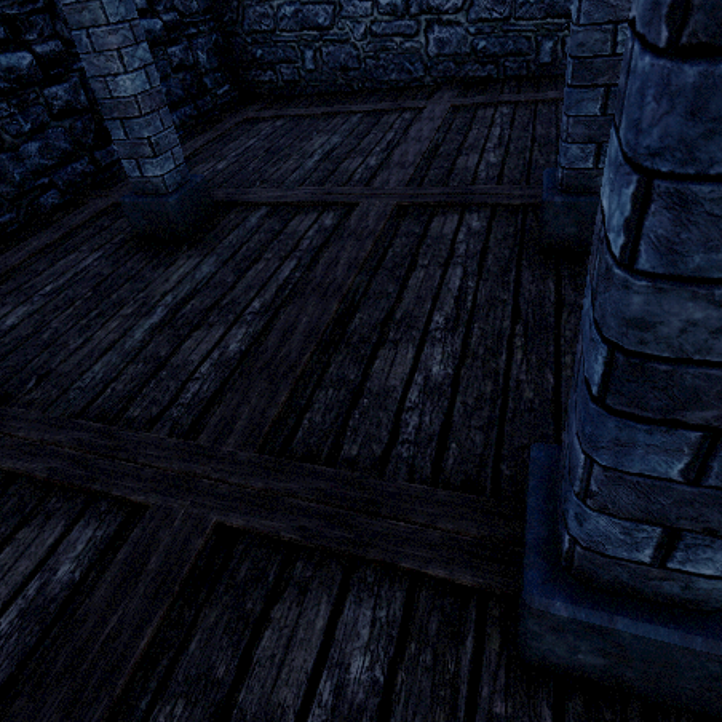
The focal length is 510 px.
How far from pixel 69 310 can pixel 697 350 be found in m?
3.74

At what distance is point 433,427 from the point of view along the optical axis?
2.34m

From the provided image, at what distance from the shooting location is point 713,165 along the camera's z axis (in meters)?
0.66

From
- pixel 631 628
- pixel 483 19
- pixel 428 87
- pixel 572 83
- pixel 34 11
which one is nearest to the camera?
pixel 631 628

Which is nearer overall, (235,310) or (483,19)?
(235,310)

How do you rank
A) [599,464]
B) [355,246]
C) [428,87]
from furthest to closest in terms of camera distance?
[428,87] → [355,246] → [599,464]

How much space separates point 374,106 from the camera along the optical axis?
21.9 feet

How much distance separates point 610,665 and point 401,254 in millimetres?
2630

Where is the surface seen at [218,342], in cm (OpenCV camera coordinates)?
(-86, -12, 303)

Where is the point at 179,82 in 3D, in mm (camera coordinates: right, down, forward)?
(-2529, -3882, 6635)

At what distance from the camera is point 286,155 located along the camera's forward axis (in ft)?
18.4

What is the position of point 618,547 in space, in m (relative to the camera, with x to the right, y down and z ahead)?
(0.58, 0.41, 1.24)

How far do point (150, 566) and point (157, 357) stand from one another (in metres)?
1.36

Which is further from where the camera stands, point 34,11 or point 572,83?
point 34,11

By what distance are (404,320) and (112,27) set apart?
2831 mm

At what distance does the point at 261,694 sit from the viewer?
1.63 metres

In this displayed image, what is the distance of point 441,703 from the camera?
1573 mm

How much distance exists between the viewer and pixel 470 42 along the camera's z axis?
272 inches

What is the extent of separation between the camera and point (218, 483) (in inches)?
86.4

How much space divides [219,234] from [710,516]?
3888mm

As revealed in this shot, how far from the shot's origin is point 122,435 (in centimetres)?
247

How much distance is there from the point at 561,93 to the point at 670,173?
254 inches
